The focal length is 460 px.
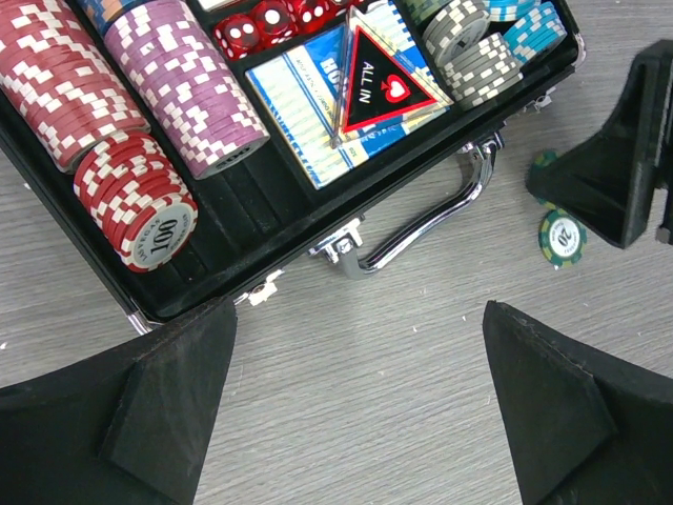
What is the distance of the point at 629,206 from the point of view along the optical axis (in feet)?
0.71

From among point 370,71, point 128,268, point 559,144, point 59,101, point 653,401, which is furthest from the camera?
point 559,144

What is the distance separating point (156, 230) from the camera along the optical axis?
0.20m

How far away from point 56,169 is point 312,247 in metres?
0.11

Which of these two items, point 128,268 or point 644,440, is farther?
point 128,268

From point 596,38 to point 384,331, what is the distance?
0.871ft

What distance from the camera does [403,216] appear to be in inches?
10.63

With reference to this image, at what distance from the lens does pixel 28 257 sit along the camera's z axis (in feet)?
0.71

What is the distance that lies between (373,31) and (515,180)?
135 millimetres

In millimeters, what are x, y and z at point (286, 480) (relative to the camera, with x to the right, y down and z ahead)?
(-27, 123, 245)

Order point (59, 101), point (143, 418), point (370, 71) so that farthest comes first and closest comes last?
point (370, 71) > point (59, 101) > point (143, 418)

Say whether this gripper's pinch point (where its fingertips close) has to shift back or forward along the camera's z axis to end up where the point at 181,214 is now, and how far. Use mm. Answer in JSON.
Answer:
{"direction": "forward", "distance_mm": 56}

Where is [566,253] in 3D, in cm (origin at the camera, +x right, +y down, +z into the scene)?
(15.8, 0.0, 30.1)

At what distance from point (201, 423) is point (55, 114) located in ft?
0.44

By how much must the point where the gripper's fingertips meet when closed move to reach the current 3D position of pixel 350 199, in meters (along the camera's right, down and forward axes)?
(0.001, -0.045, 0.078)

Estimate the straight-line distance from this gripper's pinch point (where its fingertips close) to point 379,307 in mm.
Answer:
116

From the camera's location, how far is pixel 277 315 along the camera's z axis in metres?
0.25

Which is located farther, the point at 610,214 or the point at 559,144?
the point at 559,144

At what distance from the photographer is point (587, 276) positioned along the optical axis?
309 millimetres

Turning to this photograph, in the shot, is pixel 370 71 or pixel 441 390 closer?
pixel 370 71

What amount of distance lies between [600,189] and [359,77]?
0.479 ft

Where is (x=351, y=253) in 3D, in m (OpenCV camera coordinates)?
(0.008, 0.000, 0.233)

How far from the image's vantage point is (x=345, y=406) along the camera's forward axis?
0.839 feet

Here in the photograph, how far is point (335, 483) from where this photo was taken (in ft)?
0.83

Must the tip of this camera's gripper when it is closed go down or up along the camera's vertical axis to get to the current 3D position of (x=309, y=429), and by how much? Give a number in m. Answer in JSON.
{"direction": "down", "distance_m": 0.078}

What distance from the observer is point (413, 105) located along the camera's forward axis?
0.23 metres
